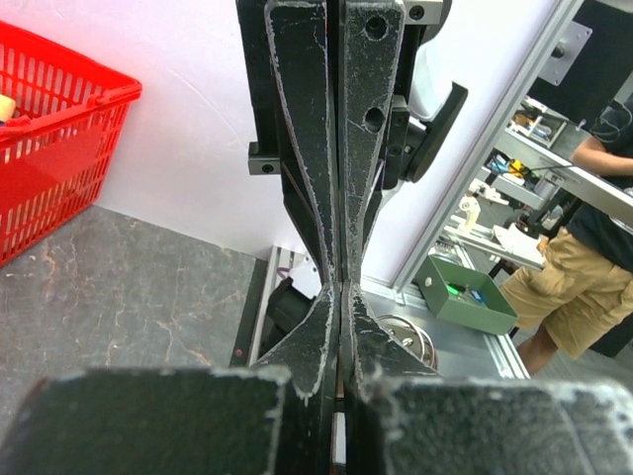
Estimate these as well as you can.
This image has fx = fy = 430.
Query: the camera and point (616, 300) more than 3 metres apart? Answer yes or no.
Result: No
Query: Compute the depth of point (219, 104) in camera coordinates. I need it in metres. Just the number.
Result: 0.776
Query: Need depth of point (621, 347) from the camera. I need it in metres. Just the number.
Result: 2.880
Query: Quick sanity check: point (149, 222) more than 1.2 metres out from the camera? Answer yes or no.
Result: No
